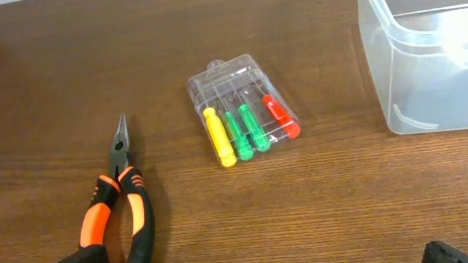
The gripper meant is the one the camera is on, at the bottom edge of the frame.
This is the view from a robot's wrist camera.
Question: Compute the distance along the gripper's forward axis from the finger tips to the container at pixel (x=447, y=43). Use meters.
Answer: 0.116 m

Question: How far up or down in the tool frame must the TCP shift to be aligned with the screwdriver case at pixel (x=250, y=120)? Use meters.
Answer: 0.033 m down

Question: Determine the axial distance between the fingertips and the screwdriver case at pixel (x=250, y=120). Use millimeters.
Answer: 192 mm

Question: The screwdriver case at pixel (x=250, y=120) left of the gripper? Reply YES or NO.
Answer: YES

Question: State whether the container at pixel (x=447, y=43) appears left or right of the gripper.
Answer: Right

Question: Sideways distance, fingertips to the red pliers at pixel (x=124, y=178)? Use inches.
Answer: 4.5 in left

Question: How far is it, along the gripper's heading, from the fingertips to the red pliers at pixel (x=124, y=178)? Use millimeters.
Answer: 149 mm

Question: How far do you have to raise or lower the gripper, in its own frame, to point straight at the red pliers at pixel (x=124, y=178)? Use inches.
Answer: 2.6 in down

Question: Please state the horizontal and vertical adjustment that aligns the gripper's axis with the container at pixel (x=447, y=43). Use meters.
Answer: 0.099 m right, 0.043 m up

